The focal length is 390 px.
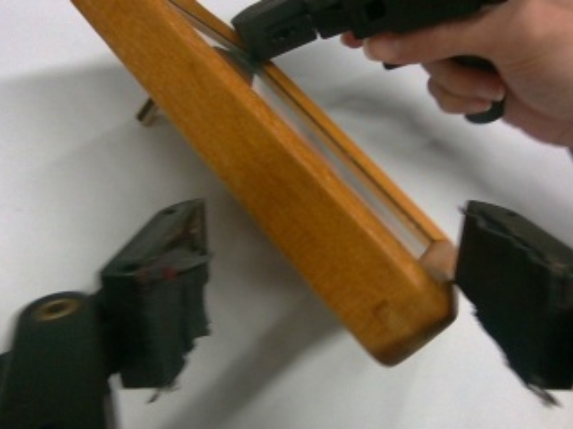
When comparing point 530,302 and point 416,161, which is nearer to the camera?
point 530,302

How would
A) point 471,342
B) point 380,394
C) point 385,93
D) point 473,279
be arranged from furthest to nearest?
point 385,93
point 471,342
point 380,394
point 473,279

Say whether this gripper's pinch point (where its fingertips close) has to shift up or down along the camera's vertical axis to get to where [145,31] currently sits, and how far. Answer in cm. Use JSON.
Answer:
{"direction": "up", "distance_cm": 6.0}

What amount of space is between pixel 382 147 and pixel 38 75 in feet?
0.634

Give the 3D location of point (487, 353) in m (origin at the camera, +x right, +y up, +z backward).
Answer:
(0.097, -0.067, -0.183)

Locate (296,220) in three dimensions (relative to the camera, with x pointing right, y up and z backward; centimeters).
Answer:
(0.2, -0.1, -9.4)

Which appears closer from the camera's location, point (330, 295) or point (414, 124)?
point (330, 295)

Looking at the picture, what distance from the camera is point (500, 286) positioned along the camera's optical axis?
8.2 cm

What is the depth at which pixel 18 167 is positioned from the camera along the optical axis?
0.164 metres

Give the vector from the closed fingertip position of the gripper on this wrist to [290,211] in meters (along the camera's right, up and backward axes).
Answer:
(-0.012, 0.008, 0.019)

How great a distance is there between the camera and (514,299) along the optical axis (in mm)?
77

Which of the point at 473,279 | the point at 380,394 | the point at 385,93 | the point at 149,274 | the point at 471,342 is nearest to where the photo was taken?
the point at 149,274

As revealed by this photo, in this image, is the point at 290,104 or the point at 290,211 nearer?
the point at 290,211

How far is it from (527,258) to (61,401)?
80mm

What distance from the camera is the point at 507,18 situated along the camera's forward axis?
0.156 metres

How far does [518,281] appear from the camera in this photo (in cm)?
7.6

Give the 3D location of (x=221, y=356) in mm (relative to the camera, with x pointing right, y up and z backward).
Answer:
(-24, -53, -146)

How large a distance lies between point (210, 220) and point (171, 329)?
106 millimetres

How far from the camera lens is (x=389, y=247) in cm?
8.8

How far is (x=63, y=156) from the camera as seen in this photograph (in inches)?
6.83

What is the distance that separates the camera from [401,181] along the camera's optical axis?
0.235 metres

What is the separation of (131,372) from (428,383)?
137 mm

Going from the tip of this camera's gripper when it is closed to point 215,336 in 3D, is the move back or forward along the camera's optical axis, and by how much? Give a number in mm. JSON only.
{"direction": "forward", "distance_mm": 37}

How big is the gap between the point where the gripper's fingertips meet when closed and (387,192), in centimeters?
6.6

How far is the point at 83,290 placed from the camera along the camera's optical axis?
145mm

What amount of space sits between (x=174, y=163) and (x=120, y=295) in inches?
5.16
